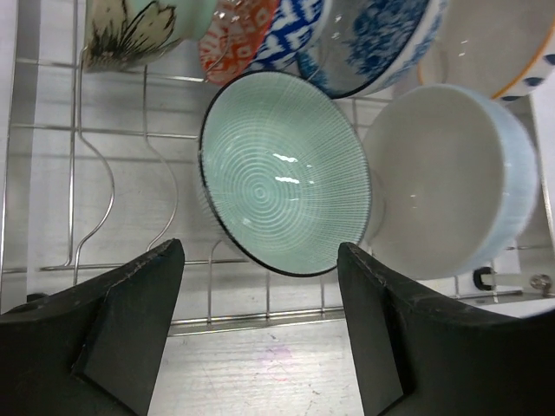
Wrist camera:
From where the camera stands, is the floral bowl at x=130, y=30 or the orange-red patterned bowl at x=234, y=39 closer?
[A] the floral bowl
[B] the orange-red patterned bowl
[A]
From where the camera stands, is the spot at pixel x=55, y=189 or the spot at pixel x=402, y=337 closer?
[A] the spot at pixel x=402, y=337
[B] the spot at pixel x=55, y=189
[A]
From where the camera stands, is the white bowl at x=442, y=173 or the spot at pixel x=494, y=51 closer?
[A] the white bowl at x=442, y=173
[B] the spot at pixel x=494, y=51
[A]
